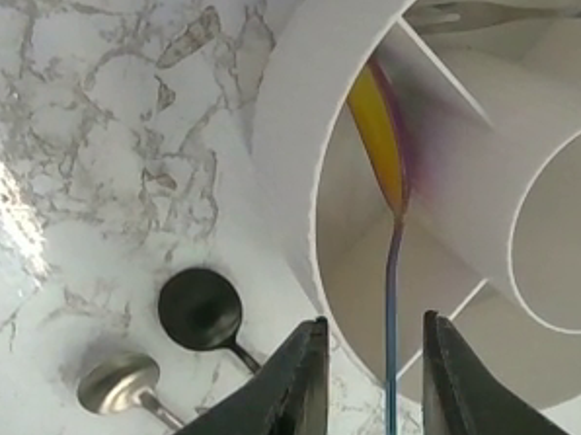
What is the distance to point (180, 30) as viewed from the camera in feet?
0.86

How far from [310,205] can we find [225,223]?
104mm

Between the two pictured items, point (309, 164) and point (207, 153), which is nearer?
point (309, 164)

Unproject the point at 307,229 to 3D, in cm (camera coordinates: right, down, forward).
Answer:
(0.5, 0.3, 19.5)

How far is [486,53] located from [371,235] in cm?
7.6

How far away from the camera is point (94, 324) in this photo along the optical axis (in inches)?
11.43

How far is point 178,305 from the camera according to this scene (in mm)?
291

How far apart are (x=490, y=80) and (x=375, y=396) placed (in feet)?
0.55

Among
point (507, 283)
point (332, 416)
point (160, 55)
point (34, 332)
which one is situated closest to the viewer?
point (507, 283)

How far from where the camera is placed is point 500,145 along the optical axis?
0.638ft

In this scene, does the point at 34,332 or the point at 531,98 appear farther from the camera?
the point at 34,332

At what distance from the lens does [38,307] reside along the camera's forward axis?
0.28 m

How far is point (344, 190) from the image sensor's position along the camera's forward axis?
279 mm

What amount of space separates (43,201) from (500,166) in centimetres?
15.8

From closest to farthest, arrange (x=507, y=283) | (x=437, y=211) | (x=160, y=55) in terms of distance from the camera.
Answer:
1. (x=507, y=283)
2. (x=437, y=211)
3. (x=160, y=55)

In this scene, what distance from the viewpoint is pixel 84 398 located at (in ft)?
0.94

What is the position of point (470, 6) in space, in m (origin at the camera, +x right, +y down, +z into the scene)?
(0.068, -0.079, 0.283)

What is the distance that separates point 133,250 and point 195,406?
2.89 inches

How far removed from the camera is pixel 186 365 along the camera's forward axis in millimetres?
307

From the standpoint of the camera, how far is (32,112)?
0.26 metres

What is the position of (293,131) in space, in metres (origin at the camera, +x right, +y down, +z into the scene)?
(0.001, -0.023, 0.206)

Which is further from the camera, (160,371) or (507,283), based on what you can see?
(160,371)

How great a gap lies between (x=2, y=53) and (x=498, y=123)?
155 mm
